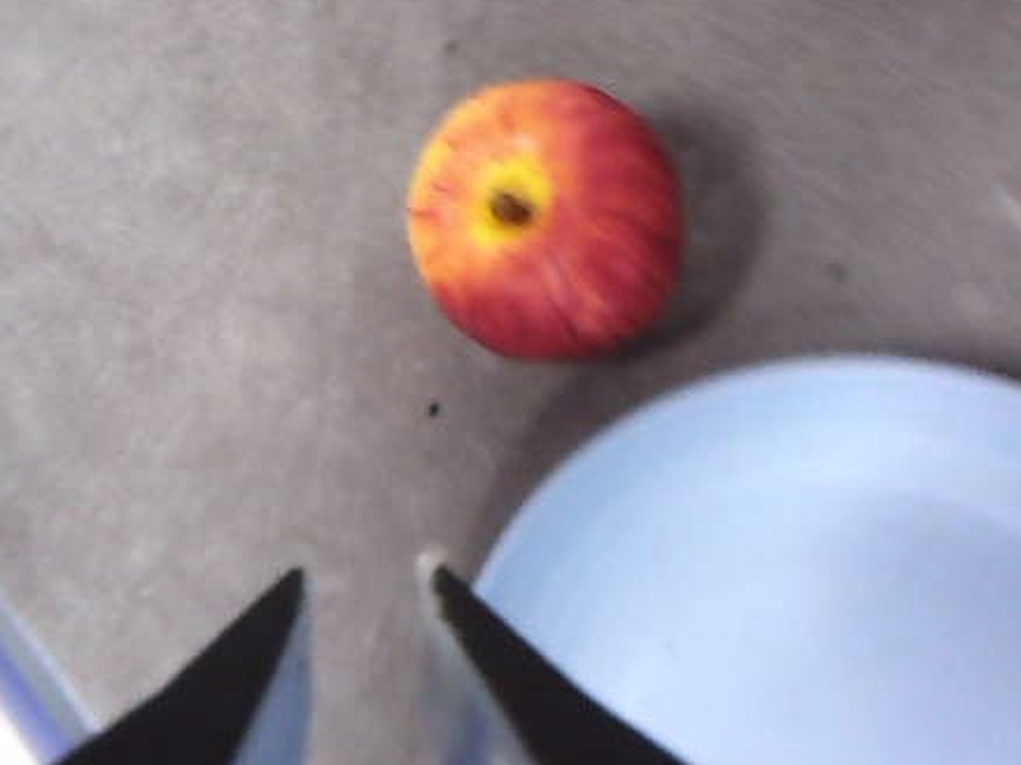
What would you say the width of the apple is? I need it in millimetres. 71 mm
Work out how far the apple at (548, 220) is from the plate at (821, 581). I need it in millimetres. 117 mm
